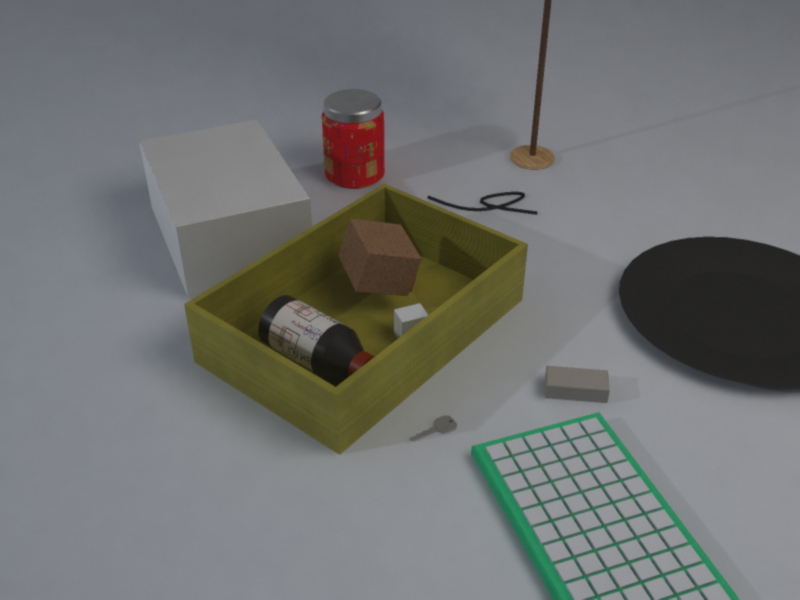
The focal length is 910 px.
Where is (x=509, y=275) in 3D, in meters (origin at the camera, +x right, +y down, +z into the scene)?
(0.115, -0.026, 0.961)

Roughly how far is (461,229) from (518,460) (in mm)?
306

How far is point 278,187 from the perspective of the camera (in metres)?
1.018

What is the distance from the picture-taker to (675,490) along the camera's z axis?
0.795m

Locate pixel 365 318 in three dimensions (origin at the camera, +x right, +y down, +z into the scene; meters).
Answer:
(-0.037, 0.020, 0.981)

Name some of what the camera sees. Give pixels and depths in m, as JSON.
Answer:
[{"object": "jar", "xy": [353, 138], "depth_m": 1.152}]

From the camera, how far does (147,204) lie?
117.2 centimetres

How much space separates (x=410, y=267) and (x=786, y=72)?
903 millimetres

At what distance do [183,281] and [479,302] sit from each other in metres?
0.335

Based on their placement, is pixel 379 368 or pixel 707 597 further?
pixel 379 368

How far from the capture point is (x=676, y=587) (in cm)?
69.7

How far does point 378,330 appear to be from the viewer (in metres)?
0.964

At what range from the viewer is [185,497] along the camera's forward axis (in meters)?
0.788

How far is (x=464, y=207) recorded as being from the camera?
3.801ft

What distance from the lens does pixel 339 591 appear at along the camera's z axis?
713 millimetres

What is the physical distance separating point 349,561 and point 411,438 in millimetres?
144

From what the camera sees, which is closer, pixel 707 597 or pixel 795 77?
pixel 707 597

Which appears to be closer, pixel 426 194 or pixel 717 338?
pixel 717 338
